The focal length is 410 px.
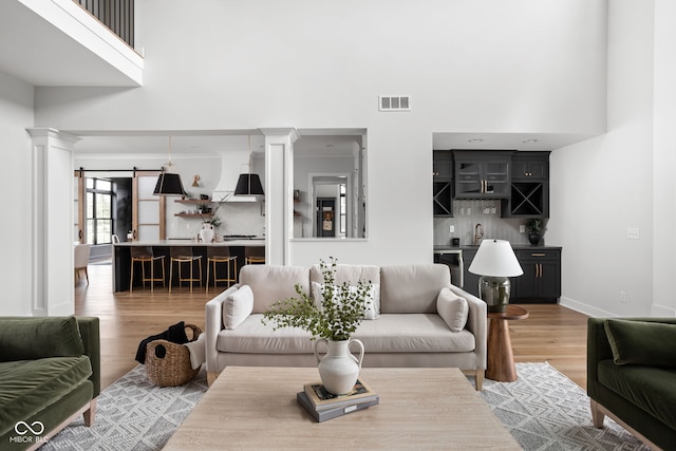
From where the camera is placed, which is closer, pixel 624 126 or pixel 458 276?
pixel 624 126

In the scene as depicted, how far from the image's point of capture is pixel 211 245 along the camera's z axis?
7105 millimetres

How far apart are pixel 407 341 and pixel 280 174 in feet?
8.37

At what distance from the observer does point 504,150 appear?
607 cm

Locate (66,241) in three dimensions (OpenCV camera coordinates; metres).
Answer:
(-3.32, 0.19, 5.01)

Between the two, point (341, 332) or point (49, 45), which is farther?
point (49, 45)

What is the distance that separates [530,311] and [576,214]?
144 centimetres

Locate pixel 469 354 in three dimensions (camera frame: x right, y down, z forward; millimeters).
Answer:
(950, 931, 2967)

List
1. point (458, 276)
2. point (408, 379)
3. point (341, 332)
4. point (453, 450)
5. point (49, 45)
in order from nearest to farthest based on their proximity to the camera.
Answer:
point (453, 450)
point (341, 332)
point (408, 379)
point (49, 45)
point (458, 276)

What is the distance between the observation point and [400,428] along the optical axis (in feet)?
5.50

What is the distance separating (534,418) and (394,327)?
1051mm

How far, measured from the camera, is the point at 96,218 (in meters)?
10.7

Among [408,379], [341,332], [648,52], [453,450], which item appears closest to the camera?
[453,450]

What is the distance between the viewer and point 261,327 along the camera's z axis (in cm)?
306

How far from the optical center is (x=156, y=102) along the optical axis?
4.75 m

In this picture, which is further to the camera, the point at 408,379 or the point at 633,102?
the point at 633,102

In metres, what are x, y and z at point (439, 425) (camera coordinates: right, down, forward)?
(0.42, 0.83, 1.70)

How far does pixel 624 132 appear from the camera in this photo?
182 inches

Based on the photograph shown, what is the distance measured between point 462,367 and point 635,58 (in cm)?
397

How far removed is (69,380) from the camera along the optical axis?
7.02 ft

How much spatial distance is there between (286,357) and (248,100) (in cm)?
307

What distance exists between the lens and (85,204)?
1001 cm

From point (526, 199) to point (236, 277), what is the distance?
502 centimetres
